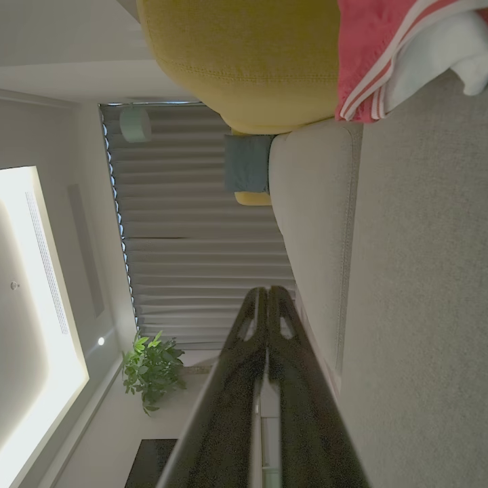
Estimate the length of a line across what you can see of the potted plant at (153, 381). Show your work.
True size ~ 73.9 cm
Edges: (151, 341), (156, 410)
Apparent size = sqrt((156 - 151)**2 + (410 - 341)**2) = 69 px
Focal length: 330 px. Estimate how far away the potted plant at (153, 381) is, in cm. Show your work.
Depth = focal length * true size / apparent size = 330 * 73.9 / 69 = 353.4 cm
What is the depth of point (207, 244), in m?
4.011
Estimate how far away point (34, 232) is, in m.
2.868
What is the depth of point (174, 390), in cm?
377.6
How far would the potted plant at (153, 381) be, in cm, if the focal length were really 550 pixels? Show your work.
Depth = focal length * true size / apparent size = 550 * 73.9 / 69 = 589.1 cm
